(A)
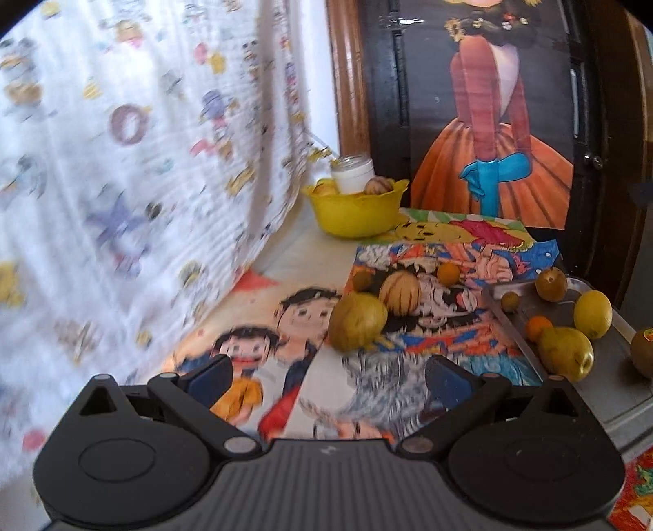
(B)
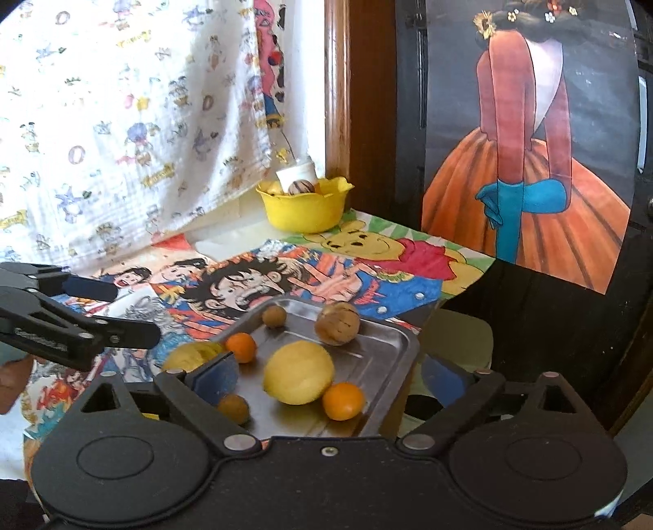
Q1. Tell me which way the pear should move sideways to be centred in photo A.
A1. Left.

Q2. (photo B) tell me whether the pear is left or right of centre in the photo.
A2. Left.

